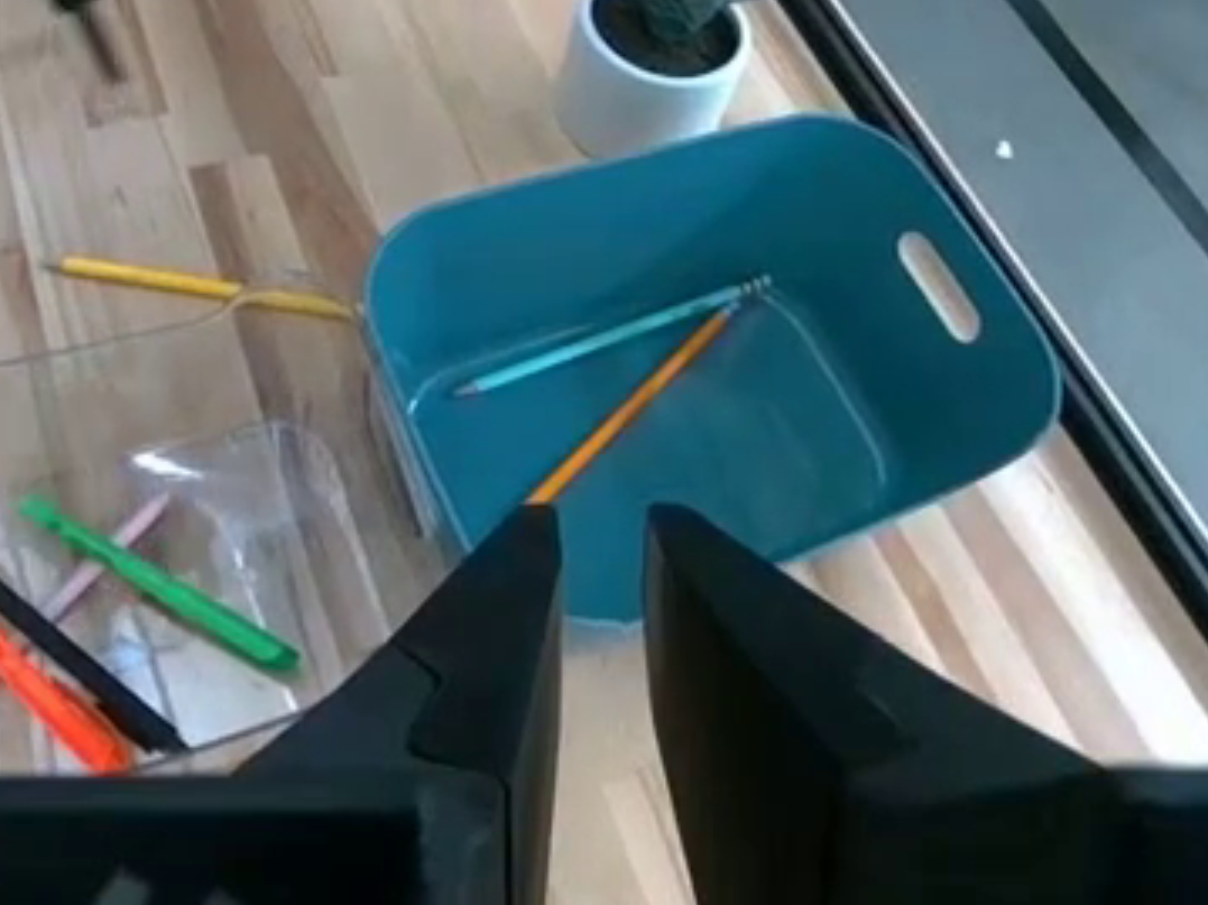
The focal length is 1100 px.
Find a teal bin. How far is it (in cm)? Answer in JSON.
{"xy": [846, 408], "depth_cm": 57.8}
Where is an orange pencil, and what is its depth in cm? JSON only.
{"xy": [55, 701], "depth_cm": 44.2}
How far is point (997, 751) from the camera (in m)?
0.061
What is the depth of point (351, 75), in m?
0.644
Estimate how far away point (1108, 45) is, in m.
2.185
